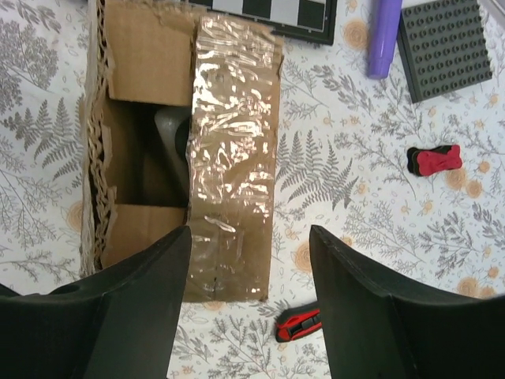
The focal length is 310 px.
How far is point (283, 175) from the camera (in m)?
0.41
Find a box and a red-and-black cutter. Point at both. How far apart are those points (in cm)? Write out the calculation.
Box: at (158, 54), depth ≈ 17.1 cm
Red-and-black cutter: at (297, 323), depth ≈ 41.3 cm
Difference in the image plane ≈ 27.4 cm
Depth difference = 41.3 - 17.1 = 24.2 cm
Straight-line distance = √(difference in the image plane² + depth difference²) = √(27.4² + 24.2²) = 36.6 cm
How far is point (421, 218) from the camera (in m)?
0.47
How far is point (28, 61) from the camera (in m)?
0.34
